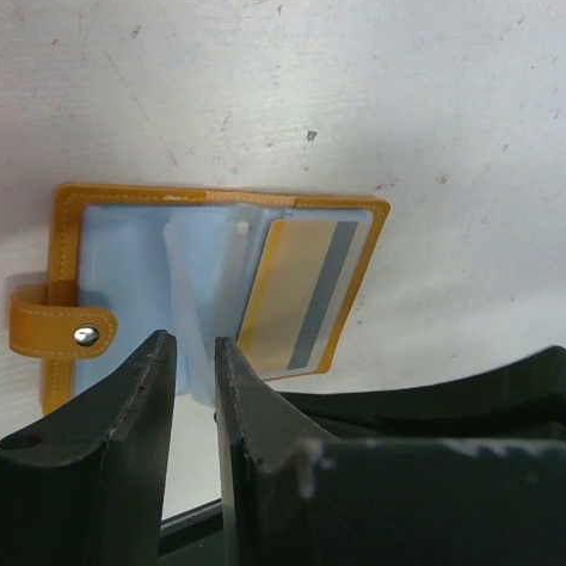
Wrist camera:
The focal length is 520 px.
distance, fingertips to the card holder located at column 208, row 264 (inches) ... 3.2
